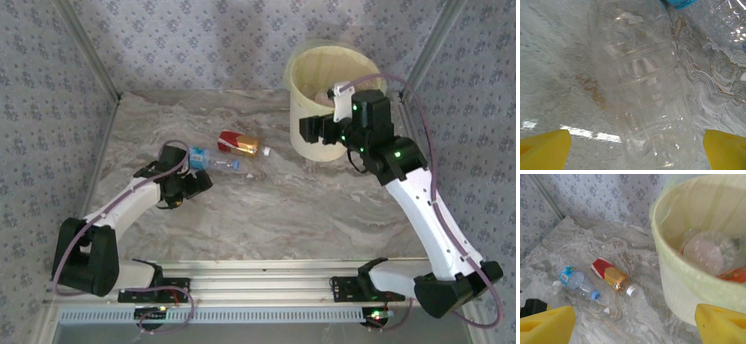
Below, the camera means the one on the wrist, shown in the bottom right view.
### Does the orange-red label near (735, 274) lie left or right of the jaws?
right

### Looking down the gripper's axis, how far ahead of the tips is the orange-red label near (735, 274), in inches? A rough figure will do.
4

